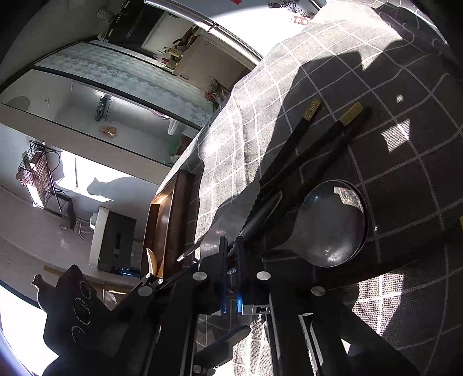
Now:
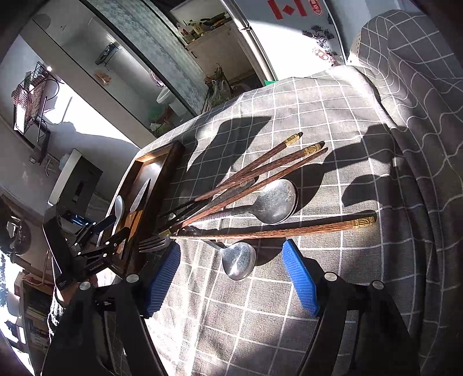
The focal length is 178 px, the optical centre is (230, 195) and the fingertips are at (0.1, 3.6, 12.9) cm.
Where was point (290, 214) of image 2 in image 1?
[361, 244]
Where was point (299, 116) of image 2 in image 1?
[309, 78]
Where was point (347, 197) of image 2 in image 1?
[440, 174]
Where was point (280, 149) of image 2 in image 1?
[302, 131]
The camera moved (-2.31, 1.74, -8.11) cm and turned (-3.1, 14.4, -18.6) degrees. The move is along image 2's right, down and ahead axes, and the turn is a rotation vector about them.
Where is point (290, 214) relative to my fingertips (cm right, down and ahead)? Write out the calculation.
In image 1: (361, 244)
Lens distortion: too large to triangulate
Depth by eye ≈ 16.2 cm
Right of the camera ≈ 5.6 cm
Down from the camera ≈ 1.8 cm
Offset = (right, down, depth) - fingertips = (5.6, 1.8, 16.2) - (0.1, 3.6, 12.9) = (5.5, -1.8, 3.3) cm
Between the fingers? no
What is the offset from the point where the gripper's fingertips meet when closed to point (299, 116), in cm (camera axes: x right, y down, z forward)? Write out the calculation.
In image 1: (309, 78)
Lens distortion: too large to triangulate
Depth by eye ≈ 23.4 cm
Right of the camera ≈ 10.2 cm
Down from the camera ≈ -11.8 cm
Offset = (right, down, depth) - fingertips = (10.2, -11.8, 23.4) - (0.1, 3.6, 12.9) = (10.1, -15.4, 10.5) cm
Between the fingers? no
